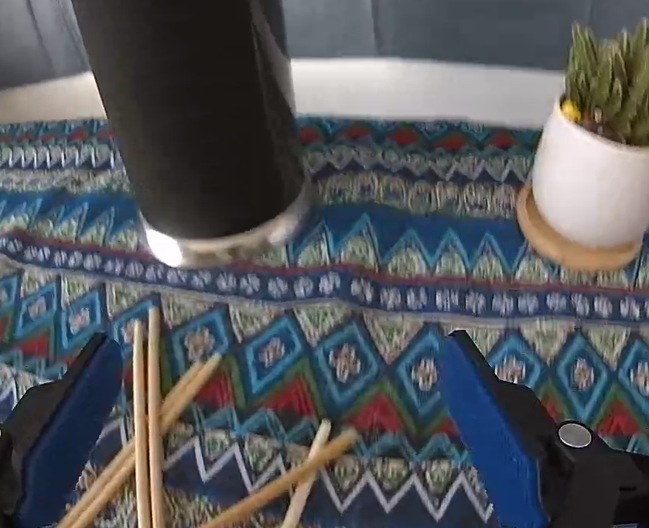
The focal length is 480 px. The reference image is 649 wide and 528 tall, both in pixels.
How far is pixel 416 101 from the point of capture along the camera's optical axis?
433mm

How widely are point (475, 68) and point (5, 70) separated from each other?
60.3cm

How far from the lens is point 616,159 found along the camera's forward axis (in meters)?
0.191

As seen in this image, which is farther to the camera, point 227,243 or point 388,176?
point 388,176

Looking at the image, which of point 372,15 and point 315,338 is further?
point 372,15

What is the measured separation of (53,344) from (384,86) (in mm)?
360

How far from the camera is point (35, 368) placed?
0.694 ft

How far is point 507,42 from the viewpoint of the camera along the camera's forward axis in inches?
14.75

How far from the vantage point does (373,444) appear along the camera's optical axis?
0.604ft

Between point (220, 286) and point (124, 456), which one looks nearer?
point (124, 456)

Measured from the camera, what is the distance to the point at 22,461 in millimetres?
62

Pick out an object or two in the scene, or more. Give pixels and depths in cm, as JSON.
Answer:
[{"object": "white pot", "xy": [604, 156], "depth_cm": 19.3}]

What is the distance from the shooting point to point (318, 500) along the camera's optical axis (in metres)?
0.168

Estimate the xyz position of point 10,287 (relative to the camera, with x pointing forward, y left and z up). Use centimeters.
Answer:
(25.4, 19.7, -2.0)

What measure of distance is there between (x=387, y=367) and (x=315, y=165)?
6.42 inches

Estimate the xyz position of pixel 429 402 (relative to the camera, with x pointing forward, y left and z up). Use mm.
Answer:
(195, -45, -60)

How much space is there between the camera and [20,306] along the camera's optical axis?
24.4 centimetres

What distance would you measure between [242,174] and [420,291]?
0.354 ft
